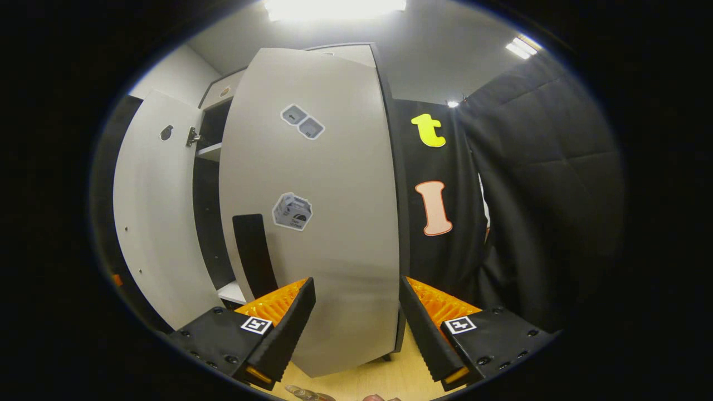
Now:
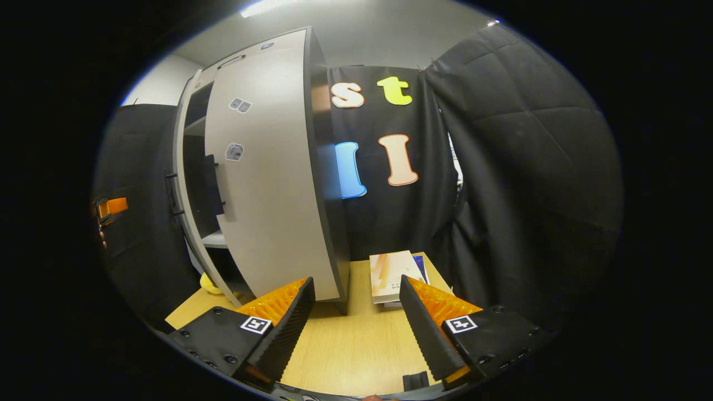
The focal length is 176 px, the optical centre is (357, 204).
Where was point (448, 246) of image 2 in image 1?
[473, 288]
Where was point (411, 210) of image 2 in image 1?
[443, 259]
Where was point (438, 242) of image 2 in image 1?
[465, 285]
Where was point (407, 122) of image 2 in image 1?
[441, 167]
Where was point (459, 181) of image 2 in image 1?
[487, 227]
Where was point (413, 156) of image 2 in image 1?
[447, 204]
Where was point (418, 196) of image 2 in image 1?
[449, 244]
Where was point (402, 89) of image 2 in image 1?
[435, 129]
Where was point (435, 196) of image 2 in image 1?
[466, 244]
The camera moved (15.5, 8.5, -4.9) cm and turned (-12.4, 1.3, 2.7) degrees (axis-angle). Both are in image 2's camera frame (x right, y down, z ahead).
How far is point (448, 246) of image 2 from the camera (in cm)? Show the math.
Match in image 1: (473, 288)
Lens distortion: too large to triangulate
Estimated depth ≈ 94.2 cm
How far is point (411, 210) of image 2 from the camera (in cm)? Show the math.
Match in image 1: (443, 259)
Lens distortion: too large to triangulate
Estimated depth ≈ 92.9 cm
